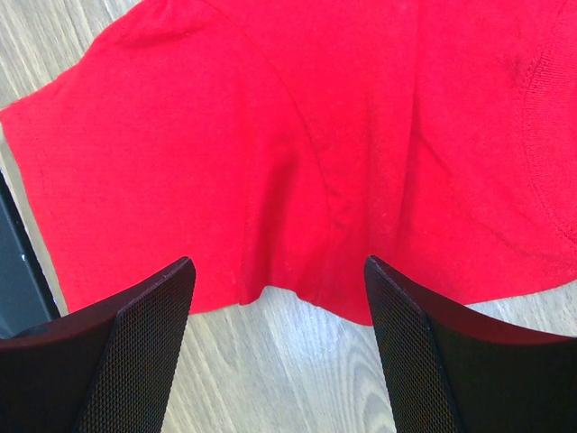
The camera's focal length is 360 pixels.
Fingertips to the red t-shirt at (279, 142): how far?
It measures 2.9 in.
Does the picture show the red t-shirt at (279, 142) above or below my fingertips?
The red t-shirt at (279, 142) appears above the fingertips in the picture.
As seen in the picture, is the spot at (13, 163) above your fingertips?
Yes.
